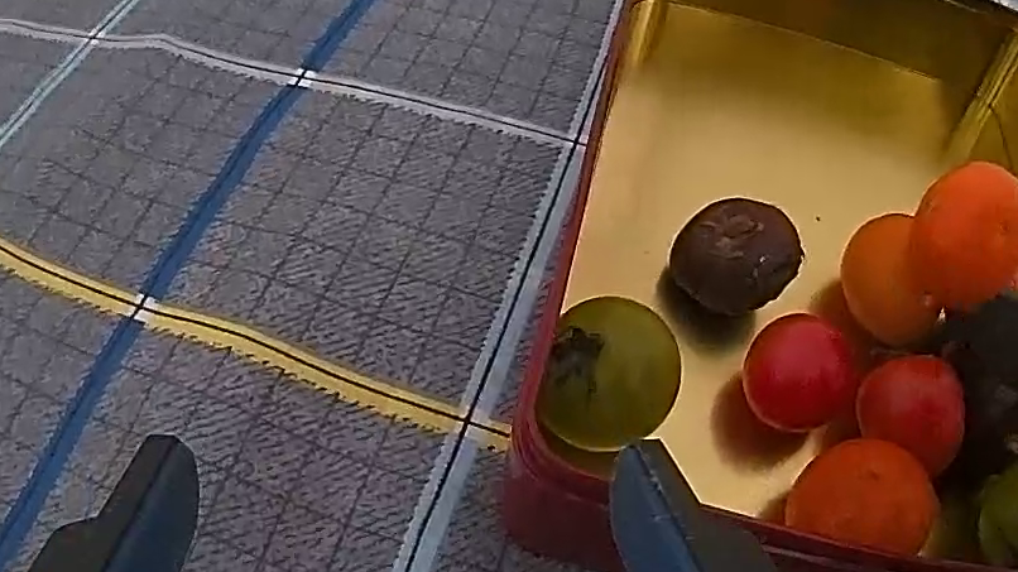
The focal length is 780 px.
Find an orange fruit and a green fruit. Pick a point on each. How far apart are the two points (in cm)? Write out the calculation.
Orange fruit: at (975, 243), depth ≈ 15.6 cm
Green fruit: at (610, 369), depth ≈ 16.9 cm
Gap in the image plane ≈ 10.1 cm
Depth gap = 16.9 − 15.6 = 1.3 cm
Distance = √(gap in the image plane² + depth gap²) = √(10.1² + 1.3²) = 10.2 cm
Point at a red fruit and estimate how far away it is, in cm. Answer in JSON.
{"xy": [912, 403], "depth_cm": 16.5}
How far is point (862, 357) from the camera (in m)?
0.20
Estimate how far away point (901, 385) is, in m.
0.17
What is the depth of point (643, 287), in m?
0.22
